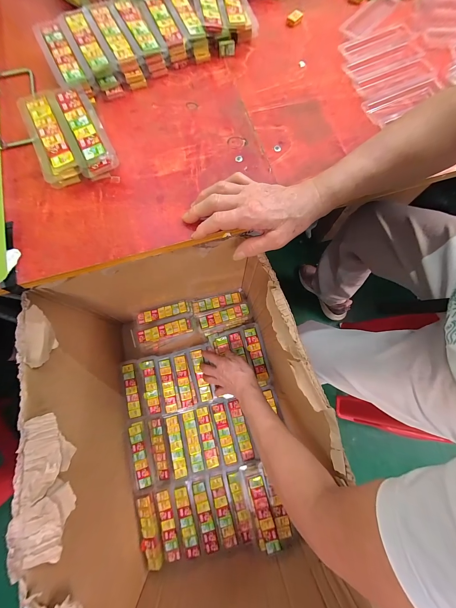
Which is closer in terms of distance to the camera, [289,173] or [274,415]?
[289,173]

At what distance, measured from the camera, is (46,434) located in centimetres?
28.7

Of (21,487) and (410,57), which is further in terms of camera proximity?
(410,57)

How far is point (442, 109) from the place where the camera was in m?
0.24

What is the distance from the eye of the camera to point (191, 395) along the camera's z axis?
1.794 ft

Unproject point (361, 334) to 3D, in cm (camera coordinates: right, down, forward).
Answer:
(25.8, 6.0, 44.5)

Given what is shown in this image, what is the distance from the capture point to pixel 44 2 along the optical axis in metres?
0.40

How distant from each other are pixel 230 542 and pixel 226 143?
0.71 metres

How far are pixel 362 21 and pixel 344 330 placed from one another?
543 millimetres

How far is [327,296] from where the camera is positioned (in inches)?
32.31

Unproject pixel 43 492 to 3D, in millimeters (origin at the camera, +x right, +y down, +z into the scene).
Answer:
(-211, 217, 264)

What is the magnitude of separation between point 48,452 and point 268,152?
487 mm

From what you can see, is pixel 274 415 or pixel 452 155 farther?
pixel 274 415

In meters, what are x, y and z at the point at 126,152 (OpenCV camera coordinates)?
(-0.144, -0.215, 0.326)

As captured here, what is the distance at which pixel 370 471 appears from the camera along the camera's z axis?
2.483 ft

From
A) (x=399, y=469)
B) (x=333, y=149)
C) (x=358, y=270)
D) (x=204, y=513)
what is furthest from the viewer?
(x=399, y=469)

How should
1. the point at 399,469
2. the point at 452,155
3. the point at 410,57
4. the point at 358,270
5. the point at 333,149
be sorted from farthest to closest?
the point at 399,469
the point at 358,270
the point at 410,57
the point at 333,149
the point at 452,155

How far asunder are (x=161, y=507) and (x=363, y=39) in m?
0.93

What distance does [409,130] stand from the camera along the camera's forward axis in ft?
0.82

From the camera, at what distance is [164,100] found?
0.35 m

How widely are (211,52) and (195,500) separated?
0.81 m

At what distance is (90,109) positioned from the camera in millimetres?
325

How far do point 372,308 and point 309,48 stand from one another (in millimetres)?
867
